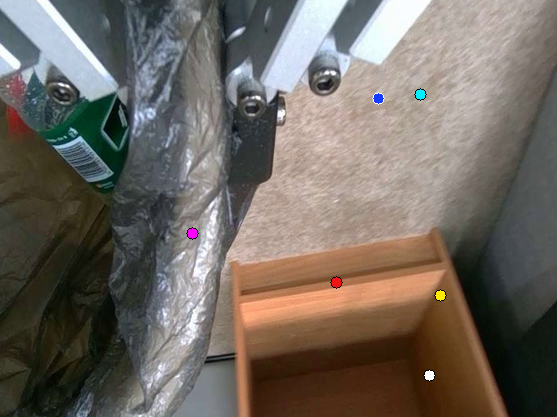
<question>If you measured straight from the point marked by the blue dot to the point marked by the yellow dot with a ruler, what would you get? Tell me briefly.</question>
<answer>Just about 340 millimeters.</answer>
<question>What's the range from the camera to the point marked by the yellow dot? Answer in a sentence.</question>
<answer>That's 730 millimeters.</answer>
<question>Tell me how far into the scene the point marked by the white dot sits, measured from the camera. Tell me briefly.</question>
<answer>Estimated at 780 millimeters.</answer>
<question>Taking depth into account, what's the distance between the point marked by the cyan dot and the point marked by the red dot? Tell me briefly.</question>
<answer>Somewhere around 292 millimeters.</answer>
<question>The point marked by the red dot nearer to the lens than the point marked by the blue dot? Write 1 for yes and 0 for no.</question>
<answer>0</answer>
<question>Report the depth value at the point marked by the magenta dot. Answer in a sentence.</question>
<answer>The depth is 109 millimeters.</answer>
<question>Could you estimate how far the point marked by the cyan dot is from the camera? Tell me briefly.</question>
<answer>Somewhere near 551 millimeters.</answer>
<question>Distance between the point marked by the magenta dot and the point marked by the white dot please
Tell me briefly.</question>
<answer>Close to 786 millimeters.</answer>
